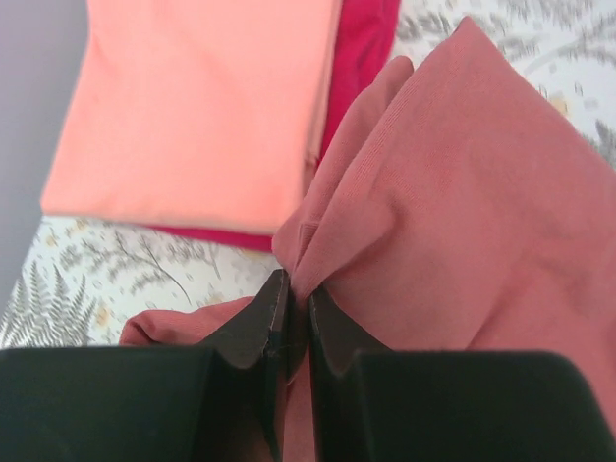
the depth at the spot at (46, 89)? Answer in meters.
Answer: 0.417 m
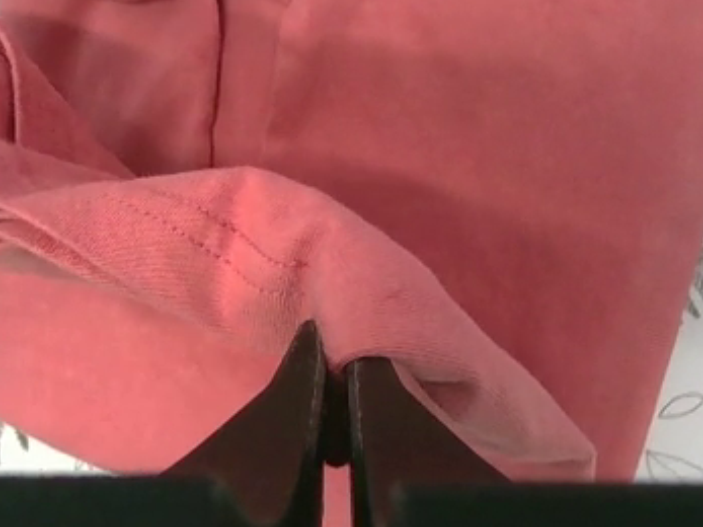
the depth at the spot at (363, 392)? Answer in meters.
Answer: 0.106 m
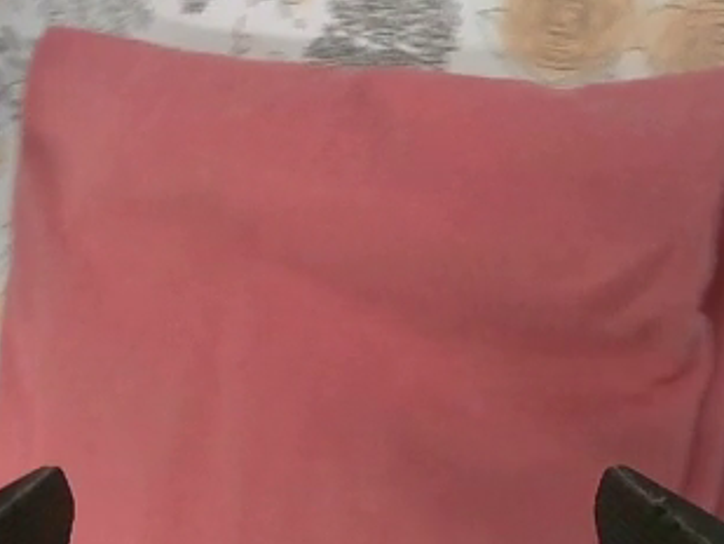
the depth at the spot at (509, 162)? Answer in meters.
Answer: 0.234 m
